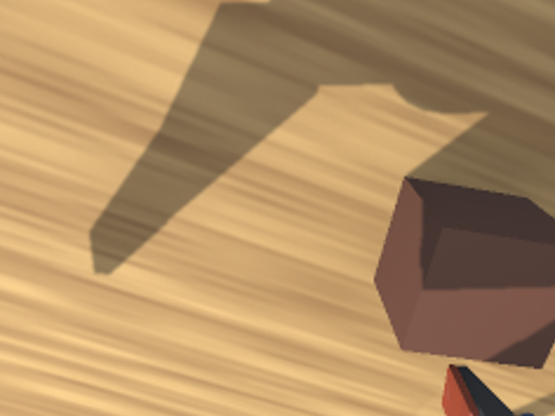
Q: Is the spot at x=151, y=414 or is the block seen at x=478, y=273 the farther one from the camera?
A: The spot at x=151, y=414.
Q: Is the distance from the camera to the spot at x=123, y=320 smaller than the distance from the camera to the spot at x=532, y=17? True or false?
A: False.
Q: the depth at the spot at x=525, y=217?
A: 11.2 cm.
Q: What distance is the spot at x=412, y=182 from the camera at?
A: 12.0 cm.
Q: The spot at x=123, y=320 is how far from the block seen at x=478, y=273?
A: 8.7 cm.
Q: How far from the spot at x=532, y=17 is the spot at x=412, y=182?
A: 4.2 cm.
